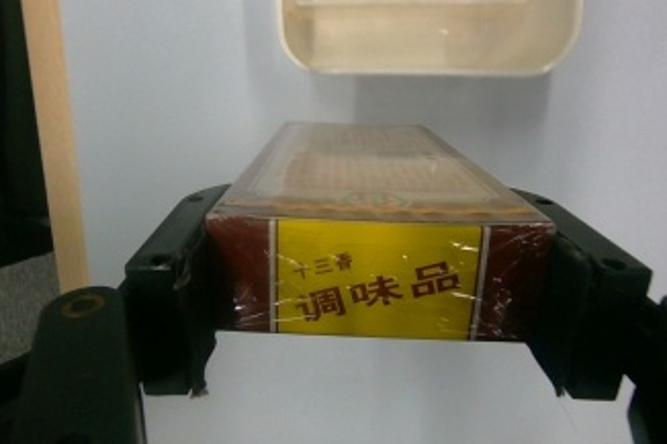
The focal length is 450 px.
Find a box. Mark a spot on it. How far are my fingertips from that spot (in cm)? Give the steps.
Where the fingertips would meet: pixel (353, 224), depth ≈ 11.2 cm
Box: pixel (377, 244), depth ≈ 7.6 cm
Ahead = object depth - fingertip depth = 7.6 - 11.2 = -3.6 cm
Right of the fingertips ≈ 0.1 cm
Down from the fingertips ≈ 0.1 cm
Distance = √(ahead² + right² + down²) = √((-3.6)² + 0.1² + 0.1²) = 3.6 cm
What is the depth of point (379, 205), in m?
0.08
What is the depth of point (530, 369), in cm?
35.2
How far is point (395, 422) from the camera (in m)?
0.36
